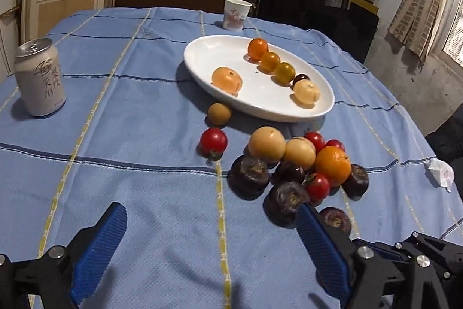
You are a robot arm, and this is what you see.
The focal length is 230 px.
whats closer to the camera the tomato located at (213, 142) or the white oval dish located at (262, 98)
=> the tomato
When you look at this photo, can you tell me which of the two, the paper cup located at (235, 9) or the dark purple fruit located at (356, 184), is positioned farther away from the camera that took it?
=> the paper cup
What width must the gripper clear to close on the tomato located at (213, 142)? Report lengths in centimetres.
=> 2.8 centimetres
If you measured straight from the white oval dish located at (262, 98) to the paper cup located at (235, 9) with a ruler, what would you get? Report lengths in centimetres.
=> 32.5 centimetres
